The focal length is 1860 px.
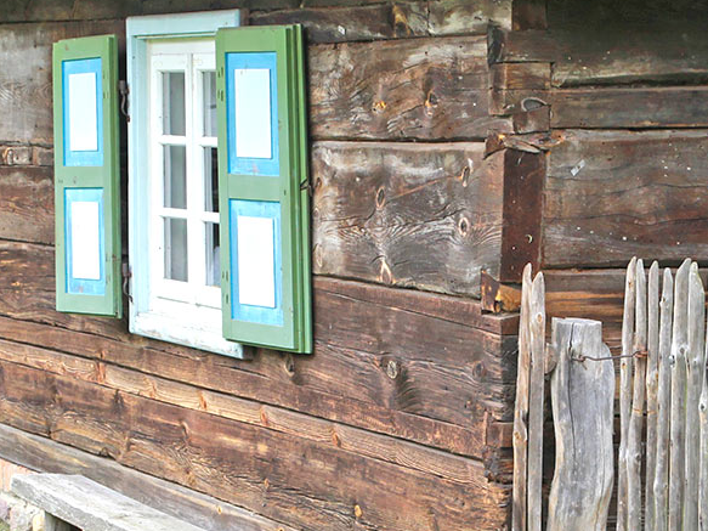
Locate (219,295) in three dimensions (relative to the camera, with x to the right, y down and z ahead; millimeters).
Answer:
(-520, 118, 7262)

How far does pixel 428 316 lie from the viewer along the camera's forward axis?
231 inches

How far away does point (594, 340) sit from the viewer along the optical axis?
5.47 meters

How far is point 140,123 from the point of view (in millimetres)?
7586

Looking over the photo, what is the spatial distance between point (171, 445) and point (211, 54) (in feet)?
5.21

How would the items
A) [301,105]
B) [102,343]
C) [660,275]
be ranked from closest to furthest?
[660,275], [301,105], [102,343]

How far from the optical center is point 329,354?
6.44m

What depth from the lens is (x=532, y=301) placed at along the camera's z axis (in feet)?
17.9

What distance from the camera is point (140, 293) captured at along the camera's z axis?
761 centimetres

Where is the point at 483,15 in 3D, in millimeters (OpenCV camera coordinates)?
(389, -749, 5558)

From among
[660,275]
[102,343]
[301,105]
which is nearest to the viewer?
[660,275]

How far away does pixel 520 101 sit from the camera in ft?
18.0

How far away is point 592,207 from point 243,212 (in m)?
1.54

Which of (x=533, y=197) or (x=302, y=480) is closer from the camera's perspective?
(x=533, y=197)

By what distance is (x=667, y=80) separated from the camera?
5686mm

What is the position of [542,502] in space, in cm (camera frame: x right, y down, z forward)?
(57, 71, 559)

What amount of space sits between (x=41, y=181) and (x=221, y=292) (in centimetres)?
189

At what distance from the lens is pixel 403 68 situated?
19.5 feet

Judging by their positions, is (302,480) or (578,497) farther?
(302,480)

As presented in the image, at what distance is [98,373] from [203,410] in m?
0.99

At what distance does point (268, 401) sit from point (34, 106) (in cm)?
237

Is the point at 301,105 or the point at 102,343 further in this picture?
the point at 102,343

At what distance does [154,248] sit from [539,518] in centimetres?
256
